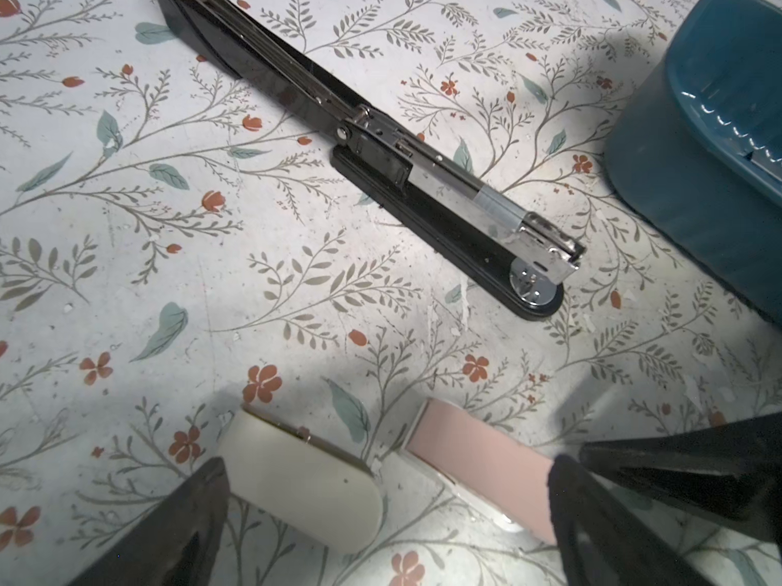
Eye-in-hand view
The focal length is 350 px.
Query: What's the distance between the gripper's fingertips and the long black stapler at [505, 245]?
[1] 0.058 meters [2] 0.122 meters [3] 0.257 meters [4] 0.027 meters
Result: 2
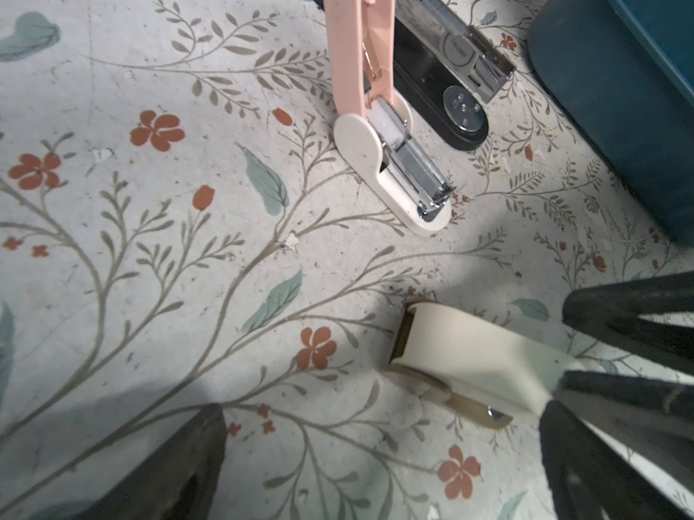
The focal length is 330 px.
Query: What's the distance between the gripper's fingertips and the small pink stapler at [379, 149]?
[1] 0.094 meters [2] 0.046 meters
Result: 1
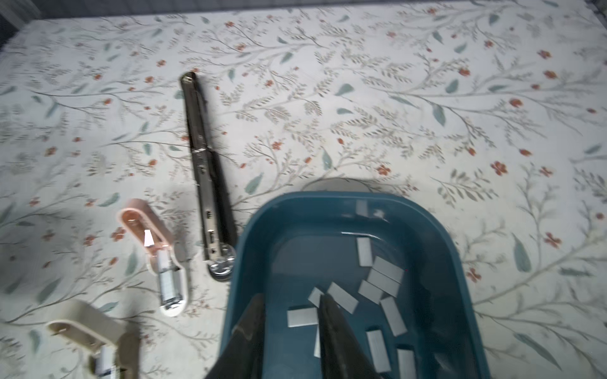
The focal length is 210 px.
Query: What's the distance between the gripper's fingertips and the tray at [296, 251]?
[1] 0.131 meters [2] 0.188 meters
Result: 1
